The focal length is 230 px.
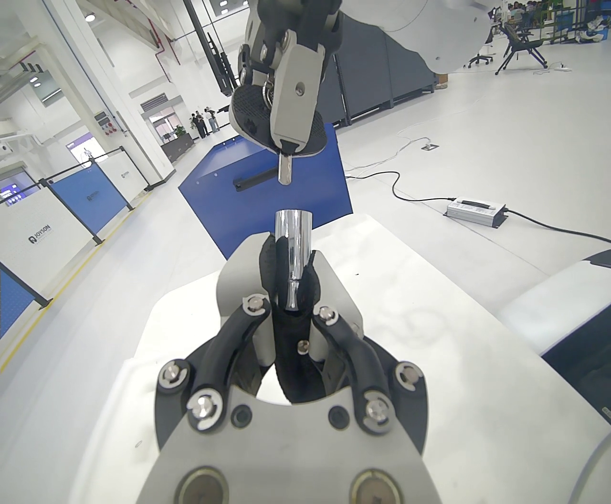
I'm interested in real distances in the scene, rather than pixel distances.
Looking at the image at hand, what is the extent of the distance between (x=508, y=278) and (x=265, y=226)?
1079 mm

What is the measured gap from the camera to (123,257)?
2.757m

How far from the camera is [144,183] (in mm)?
5450

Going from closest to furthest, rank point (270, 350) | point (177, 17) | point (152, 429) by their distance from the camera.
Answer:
point (270, 350) → point (152, 429) → point (177, 17)

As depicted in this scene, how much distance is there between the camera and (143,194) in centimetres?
545.5

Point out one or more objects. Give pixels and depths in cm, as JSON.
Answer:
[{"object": "lock", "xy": [293, 228], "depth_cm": 11.3}, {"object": "key", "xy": [285, 171], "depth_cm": 13.2}]

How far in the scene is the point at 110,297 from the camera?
80.55 inches

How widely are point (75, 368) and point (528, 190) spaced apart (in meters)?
3.164

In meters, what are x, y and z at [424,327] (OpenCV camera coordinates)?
(0.179, 0.097, 0.305)

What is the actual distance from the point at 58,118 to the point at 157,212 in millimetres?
3973

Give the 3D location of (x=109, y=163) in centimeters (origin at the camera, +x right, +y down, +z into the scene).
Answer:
(-378.3, -190.9, 453.2)

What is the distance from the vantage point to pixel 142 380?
0.364 m

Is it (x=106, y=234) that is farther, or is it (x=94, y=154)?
(x=94, y=154)

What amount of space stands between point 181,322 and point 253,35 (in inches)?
19.98

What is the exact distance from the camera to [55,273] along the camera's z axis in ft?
9.210

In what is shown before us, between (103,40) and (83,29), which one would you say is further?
(103,40)

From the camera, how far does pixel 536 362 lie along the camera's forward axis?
8.88 inches

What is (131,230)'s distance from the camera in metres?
3.529
